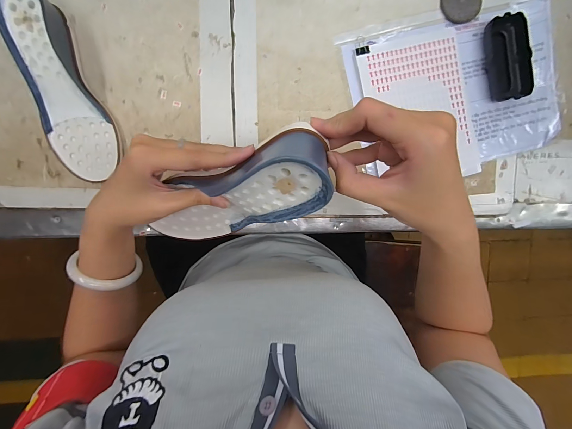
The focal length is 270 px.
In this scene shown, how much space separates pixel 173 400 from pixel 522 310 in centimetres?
182.1

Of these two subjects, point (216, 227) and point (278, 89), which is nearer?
point (216, 227)

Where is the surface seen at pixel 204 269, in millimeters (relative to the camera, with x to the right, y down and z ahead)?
(-133, 90, 434)

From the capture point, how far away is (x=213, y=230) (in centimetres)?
32.7

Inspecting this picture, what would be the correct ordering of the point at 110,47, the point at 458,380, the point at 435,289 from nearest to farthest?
the point at 458,380
the point at 435,289
the point at 110,47

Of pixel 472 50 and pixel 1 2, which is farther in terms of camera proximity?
pixel 472 50

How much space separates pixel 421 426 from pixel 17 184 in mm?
544

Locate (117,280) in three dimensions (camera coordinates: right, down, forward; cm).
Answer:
(-19.0, 7.5, 30.2)

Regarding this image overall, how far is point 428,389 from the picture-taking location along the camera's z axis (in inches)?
7.96

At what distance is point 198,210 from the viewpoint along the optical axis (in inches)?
12.14

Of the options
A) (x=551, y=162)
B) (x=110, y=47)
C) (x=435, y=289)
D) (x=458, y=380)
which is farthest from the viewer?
(x=551, y=162)

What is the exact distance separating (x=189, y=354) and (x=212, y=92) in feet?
1.088

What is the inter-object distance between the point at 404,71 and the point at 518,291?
1.552m

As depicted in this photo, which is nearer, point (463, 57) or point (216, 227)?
point (216, 227)

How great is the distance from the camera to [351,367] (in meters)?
0.196

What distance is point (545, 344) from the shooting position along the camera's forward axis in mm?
1344

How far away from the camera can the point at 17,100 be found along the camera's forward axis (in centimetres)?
36.6

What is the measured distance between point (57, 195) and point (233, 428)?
39.9 cm

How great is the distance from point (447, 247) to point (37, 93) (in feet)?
1.666

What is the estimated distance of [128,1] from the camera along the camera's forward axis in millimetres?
359

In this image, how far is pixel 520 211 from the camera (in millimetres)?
444

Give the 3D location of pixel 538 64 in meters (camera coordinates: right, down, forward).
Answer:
(0.364, -0.216, 0.385)

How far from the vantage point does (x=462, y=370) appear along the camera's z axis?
10.42 inches
